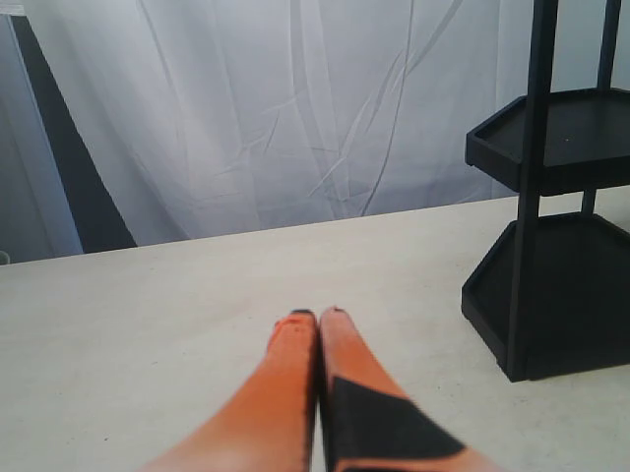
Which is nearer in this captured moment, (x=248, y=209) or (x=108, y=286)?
(x=108, y=286)

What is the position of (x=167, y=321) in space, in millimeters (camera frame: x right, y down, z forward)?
(-157, 115, 524)

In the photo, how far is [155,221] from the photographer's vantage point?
807mm

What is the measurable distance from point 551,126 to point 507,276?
0.155 metres

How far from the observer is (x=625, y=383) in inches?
15.27

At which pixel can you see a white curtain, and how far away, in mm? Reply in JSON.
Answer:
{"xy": [294, 109], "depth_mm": 734}

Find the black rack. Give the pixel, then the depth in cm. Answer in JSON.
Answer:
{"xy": [552, 225], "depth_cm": 56.4}

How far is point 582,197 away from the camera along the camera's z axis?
61.9cm

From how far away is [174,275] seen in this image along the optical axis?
0.611 m

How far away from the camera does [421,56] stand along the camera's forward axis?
2.345 feet

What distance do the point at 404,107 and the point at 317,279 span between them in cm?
32.8

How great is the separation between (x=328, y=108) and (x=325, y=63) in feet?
0.218

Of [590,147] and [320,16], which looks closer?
[590,147]

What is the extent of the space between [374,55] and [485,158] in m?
0.374

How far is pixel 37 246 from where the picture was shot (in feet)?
2.670

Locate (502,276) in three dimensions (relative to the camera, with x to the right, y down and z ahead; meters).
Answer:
(0.188, 0.062, 0.483)

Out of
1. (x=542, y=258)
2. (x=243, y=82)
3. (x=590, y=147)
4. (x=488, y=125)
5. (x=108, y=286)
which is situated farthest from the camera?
(x=243, y=82)

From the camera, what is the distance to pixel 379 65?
2.348 feet

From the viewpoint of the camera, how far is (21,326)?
547 mm
